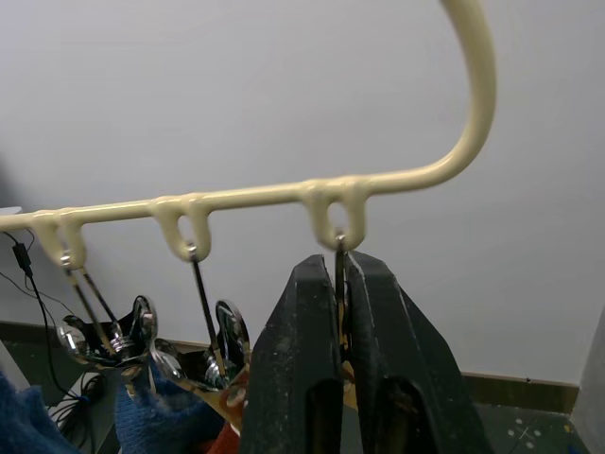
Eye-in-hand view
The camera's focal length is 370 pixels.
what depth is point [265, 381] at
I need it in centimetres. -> 6.2 cm.
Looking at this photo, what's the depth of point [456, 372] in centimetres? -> 6.4 cm.
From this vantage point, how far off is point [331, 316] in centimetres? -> 7.1 cm.
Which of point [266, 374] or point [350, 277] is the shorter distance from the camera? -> Point [266, 374].
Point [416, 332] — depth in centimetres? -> 6.9 cm.
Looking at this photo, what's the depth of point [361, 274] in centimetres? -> 8.3 cm.
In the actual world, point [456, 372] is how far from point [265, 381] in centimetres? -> 3.3 cm.
